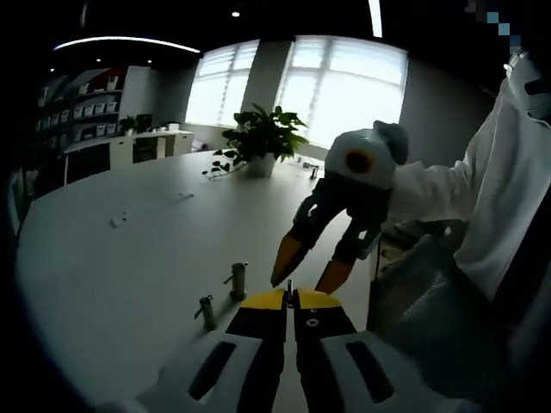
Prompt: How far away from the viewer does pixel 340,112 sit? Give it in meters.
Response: Approximately 2.170 m.

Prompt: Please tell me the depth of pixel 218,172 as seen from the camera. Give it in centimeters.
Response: Approximately 82.2 cm.

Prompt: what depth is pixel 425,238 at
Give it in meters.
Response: Approximately 0.277 m.

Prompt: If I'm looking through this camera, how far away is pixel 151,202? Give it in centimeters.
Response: Approximately 44.4 cm.

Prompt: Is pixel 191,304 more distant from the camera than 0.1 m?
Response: Yes.

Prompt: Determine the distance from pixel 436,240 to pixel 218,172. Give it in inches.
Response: Approximately 34.1 in.

